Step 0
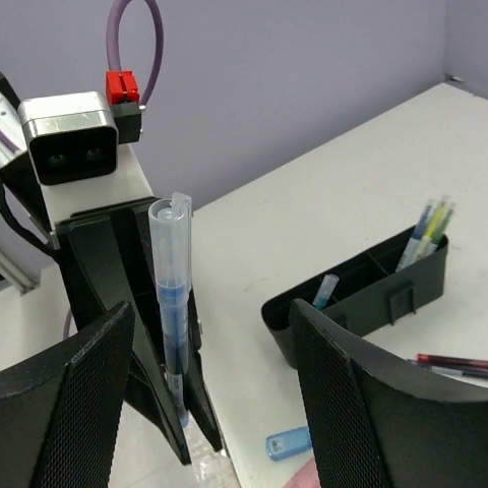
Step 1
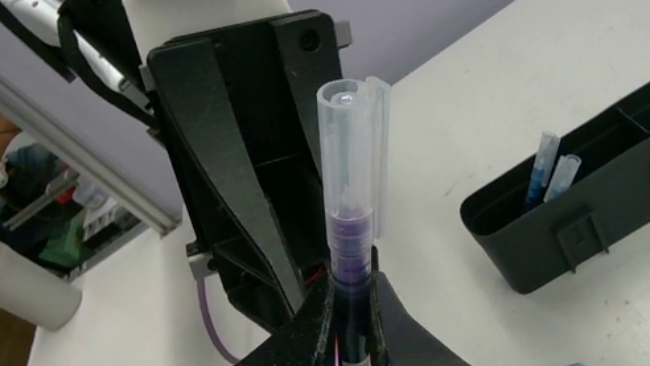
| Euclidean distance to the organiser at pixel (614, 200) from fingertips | 338 mm. |
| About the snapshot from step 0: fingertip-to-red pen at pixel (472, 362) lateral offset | 295 mm right. |
